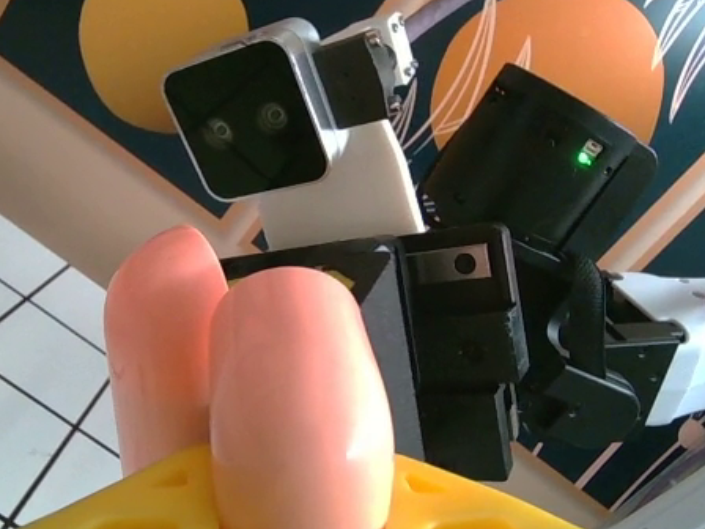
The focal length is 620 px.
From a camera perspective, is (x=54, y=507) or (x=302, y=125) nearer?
(x=302, y=125)

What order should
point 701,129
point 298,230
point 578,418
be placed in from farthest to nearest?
point 701,129 > point 578,418 > point 298,230

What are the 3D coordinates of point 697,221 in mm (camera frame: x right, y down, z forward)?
(360, -46, 684)

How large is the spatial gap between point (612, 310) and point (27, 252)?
515 millimetres

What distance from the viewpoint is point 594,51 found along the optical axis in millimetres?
628

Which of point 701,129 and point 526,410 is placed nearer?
point 526,410

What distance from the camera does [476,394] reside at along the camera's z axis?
0.547 ft

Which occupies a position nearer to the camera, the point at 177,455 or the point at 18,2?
the point at 177,455

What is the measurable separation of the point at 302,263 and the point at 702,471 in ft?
1.239

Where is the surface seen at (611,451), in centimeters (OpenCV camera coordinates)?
(30.4, 22.0, 76.6)

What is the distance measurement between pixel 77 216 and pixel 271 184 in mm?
564

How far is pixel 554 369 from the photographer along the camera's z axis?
247mm

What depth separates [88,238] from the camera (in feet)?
2.210

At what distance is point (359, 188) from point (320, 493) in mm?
135

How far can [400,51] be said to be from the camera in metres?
0.183

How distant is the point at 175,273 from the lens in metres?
0.089

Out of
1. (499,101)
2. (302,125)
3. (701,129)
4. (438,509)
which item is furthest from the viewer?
(701,129)

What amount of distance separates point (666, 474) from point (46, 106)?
81.7 cm

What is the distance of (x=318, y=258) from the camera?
159 mm

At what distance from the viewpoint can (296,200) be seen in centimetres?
19.4

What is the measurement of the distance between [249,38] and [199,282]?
9.4cm

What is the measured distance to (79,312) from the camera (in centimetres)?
55.7

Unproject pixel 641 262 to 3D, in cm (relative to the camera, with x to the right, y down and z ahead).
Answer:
(30.8, -0.3, 69.8)
